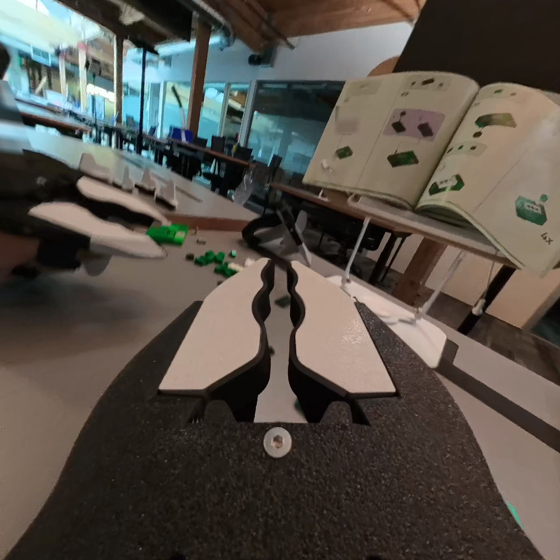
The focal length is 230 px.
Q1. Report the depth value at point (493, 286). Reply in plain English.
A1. Looking through the camera, point (493, 286) is about 1.16 metres away.

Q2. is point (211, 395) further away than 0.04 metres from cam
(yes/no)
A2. yes

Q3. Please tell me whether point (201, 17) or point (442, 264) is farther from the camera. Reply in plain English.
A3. Of point (201, 17) and point (442, 264), the one with the larger depth is point (201, 17).

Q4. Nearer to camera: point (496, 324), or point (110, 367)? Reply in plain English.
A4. Measured from the camera, the closer of point (496, 324) and point (110, 367) is point (110, 367).

